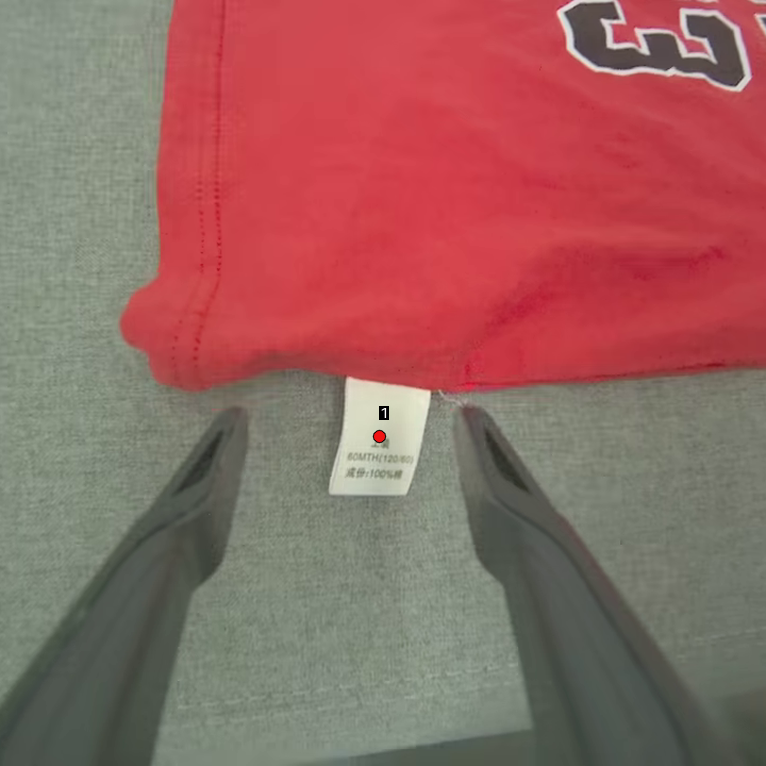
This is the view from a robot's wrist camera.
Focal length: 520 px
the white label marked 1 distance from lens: 15 centimetres.
